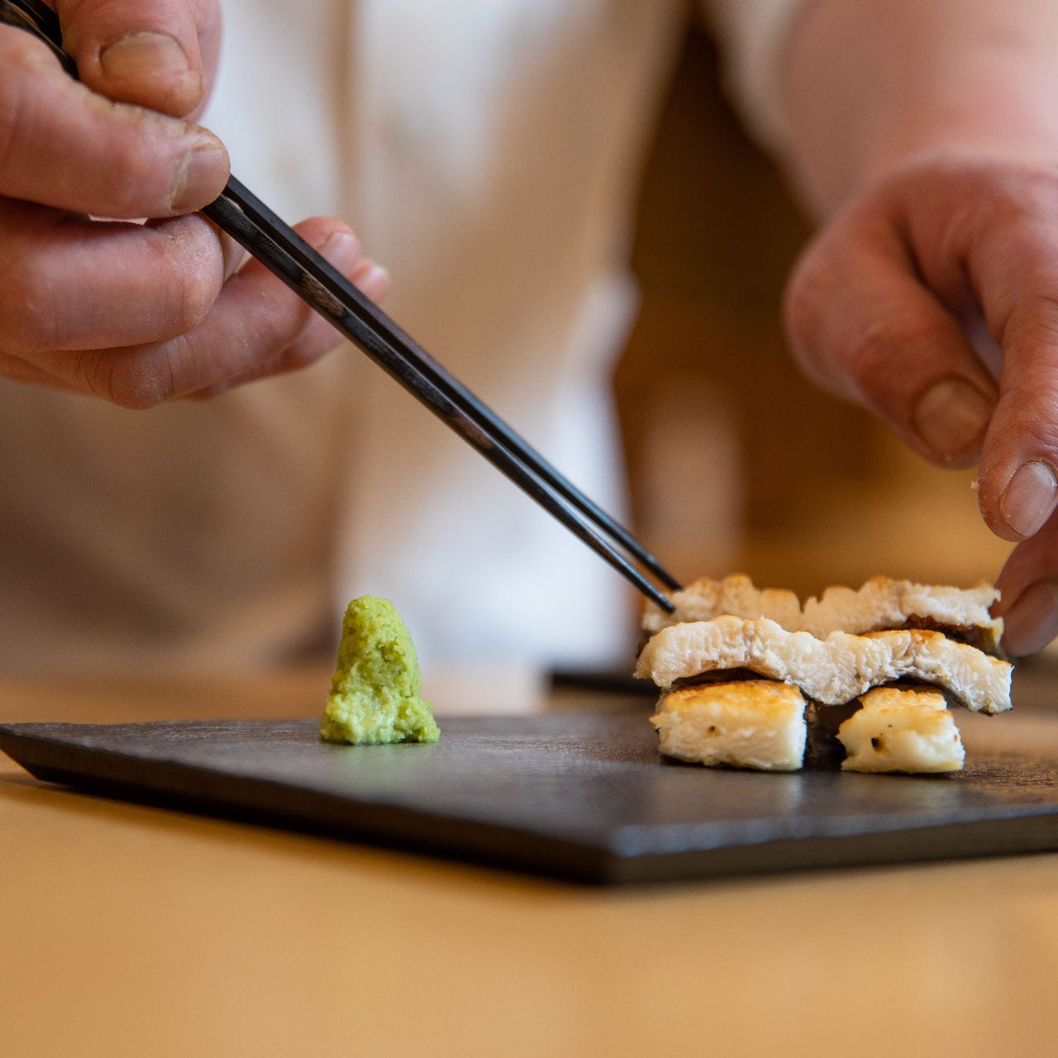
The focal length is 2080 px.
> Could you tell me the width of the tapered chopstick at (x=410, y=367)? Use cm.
approximately 0.7 cm
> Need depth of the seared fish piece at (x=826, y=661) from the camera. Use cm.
approximately 37.0 cm
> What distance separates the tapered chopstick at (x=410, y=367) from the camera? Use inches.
approximately 15.2 in
